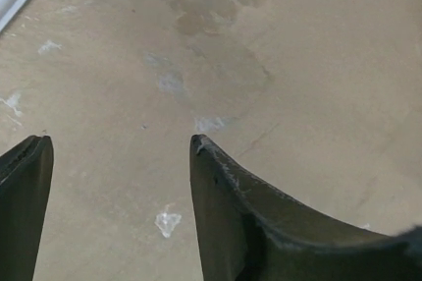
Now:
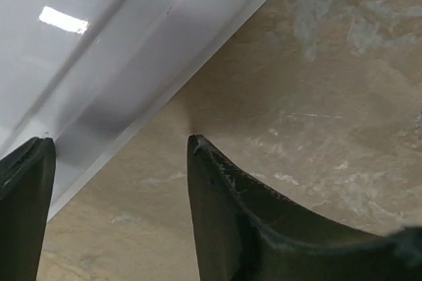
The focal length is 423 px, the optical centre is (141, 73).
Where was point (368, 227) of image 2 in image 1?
[211, 30]
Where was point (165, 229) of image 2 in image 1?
[79, 52]
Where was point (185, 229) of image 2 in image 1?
[94, 50]
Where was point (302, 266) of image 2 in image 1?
on the gripper
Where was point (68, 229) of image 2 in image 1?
out of view
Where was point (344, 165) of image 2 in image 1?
out of view
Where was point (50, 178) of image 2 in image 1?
on the gripper
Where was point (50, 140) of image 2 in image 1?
on the gripper
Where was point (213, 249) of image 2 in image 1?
on the gripper
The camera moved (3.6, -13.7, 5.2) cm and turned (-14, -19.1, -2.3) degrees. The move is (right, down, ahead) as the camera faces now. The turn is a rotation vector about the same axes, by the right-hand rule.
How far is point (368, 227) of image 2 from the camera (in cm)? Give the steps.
Match in image 1: (211, 30)
Lens distortion: small
Without the rotation = (211, 30) rotated by (14, 19.1, 2.3) degrees = (386, -87)
Shift in y = -87 − 227 = -314 px
Pixels from centre = -87 − 73 = -160 px
Depth = (focal length × move down − pixels from centre × move ahead) ÷ shift = (423 × (-13.7) − (-160) × 5.2) ÷ (-314) = (-5795.1 − (-832)) ÷ (-314) = -4963.1 ÷ (-314) = 15.8 cm
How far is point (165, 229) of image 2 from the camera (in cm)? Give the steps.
Match in image 1: (79, 52)
Lens distortion: small
Without the rotation = (79, 52) rotated by (14, 19.1, 2.3) degrees = (226, -56)
Shift in y = -56 − 229 = -285 px
Pixels from centre = -56 − 73 = -129 px
Depth = (focal length × move down − pixels from centre × move ahead) ÷ shift = (423 × (-13.7) − (-129) × 5.2) ÷ (-285) = (-5795.1 − (-670.8)) ÷ (-285) = -5124.3 ÷ (-285) = 18.0 cm
